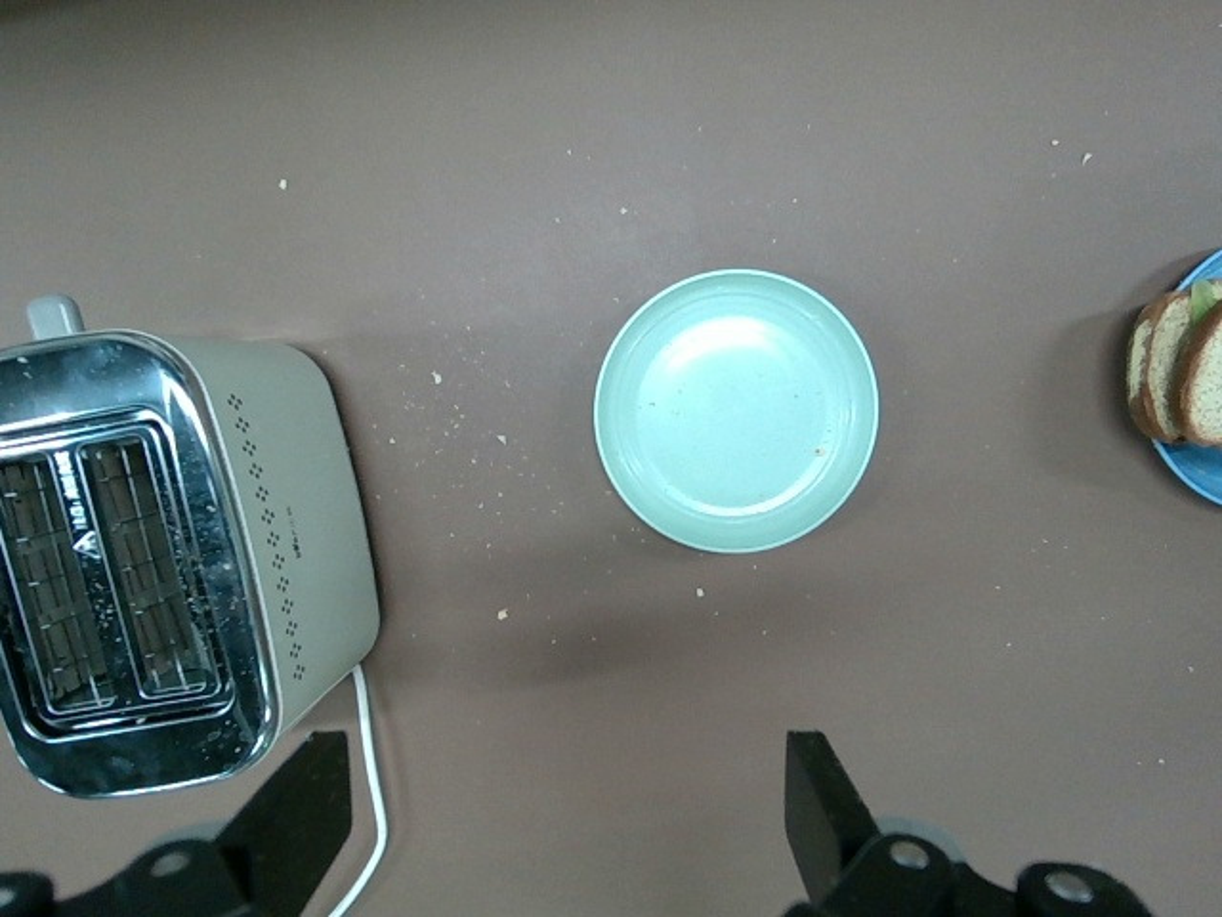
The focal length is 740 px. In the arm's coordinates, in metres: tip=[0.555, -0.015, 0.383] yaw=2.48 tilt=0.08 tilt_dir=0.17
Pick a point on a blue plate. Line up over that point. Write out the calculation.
Blue plate: pixel (736, 400)
Spot straight below the gripper: (632, 474)
Gap right in the image ≈ 0.076 m
Gap up in the image ≈ 0.052 m
Image right, in the arm's axes = (cos(yaw), sin(yaw)) = (cos(2.48), sin(2.48)) = (-0.789, 0.614)
Image up, in the arm's axes = (-sin(yaw), cos(yaw)) = (-0.614, -0.789)
Move = gap right × image right + gap up × image up = 0.076 × (-0.789, 0.614) + 0.052 × (-0.614, -0.789) = (-0.092, 0.006) m
Goal = tip + move = (0.555, -0.015) + (-0.092, 0.006) = (0.463, -0.009) m
Distance to move = √((-0.092)² + 0.006²) = 0.092 m
Lined up before moving (within 0.02 m)? 0.092 ≥ 0.02, so no
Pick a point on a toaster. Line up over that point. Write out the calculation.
Toaster: pixel (188, 593)
Spot straight below the gripper: (632, 474)
Gap right in the image ≈ -0.226 m
Gap up in the image ≈ -0.032 m
Image right, in the arm's axes = (cos(yaw), sin(yaw)) = (cos(2.48), sin(2.48)) = (-0.789, 0.614)
Image up, in the arm's axes = (-sin(yaw), cos(yaw)) = (-0.614, -0.789)
Move = gap right × image right + gap up × image up = -0.226 × (-0.789, 0.614) + (-0.032) × (-0.614, -0.789) = (0.198, -0.114) m
Goal = tip + move = (0.555, -0.015) + (0.198, -0.114) = (0.753, -0.129) m
Distance to move = √(0.198² + (-0.114)²) = 0.228 m
Lined up before moving (within 0.02 m)? 0.228 ≥ 0.02, so no
